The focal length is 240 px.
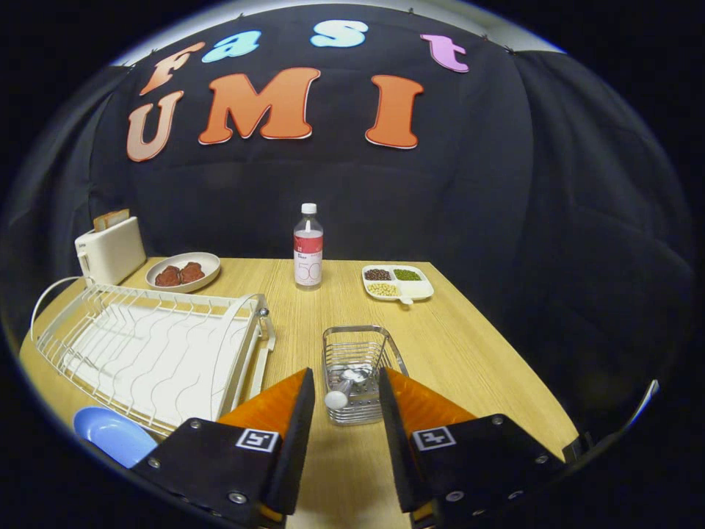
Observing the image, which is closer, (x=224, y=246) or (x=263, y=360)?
(x=263, y=360)

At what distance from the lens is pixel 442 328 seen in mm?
368

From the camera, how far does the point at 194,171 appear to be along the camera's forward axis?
554 mm

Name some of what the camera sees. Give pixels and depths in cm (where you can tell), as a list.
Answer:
- small wire basket (356, 372)
- blue plate (113, 435)
- white wire dish rack (161, 350)
- white toaster (109, 249)
- clear bottle (308, 245)
- beige plate (183, 272): 46.0 cm

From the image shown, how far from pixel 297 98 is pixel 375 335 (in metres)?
0.694

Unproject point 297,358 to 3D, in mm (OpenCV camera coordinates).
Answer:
(-72, 140, 288)

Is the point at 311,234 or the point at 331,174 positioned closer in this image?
the point at 311,234

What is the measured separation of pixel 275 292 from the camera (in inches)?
17.91

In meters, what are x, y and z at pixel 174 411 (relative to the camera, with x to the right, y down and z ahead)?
(-0.201, 0.188, 0.162)

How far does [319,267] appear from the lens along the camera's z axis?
46.5 centimetres

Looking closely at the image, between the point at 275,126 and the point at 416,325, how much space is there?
65.3cm

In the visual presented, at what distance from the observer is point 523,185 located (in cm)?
61.0

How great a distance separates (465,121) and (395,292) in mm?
648

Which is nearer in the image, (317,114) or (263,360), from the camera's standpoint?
(263,360)

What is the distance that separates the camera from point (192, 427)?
2.23 inches

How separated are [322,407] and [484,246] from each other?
73.3 centimetres

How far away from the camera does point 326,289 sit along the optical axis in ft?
1.600

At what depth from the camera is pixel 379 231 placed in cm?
69.8
